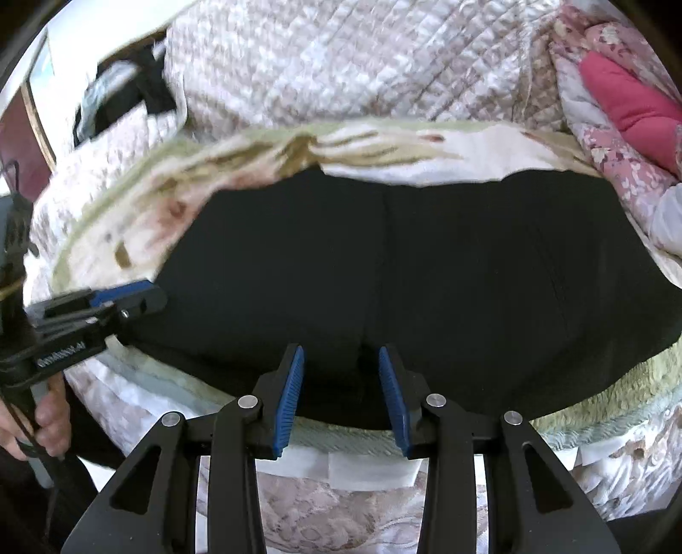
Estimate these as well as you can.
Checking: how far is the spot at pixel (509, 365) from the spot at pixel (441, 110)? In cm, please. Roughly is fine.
46 centimeters.

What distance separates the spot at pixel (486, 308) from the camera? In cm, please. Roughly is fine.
12 centimeters.

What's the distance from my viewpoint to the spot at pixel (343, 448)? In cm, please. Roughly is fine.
11 centimeters.

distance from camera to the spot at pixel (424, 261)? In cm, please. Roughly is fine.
15 centimeters.

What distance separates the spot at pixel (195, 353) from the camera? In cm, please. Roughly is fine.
14 centimeters.

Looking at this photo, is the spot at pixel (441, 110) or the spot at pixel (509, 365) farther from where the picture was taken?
The spot at pixel (441, 110).

